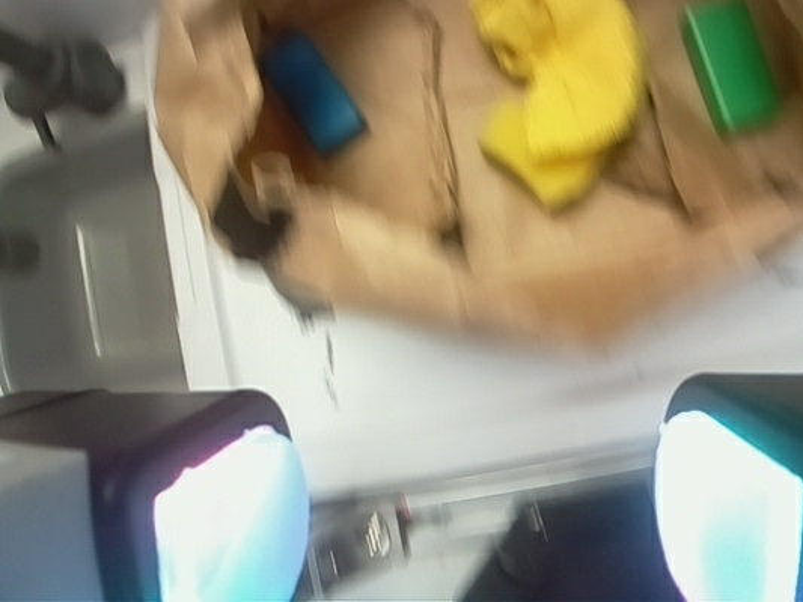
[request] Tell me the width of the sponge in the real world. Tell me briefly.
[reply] Roughly 3.3 cm.
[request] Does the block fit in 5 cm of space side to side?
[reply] yes
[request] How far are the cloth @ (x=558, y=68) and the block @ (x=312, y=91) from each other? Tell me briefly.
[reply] About 12.7 cm apart.
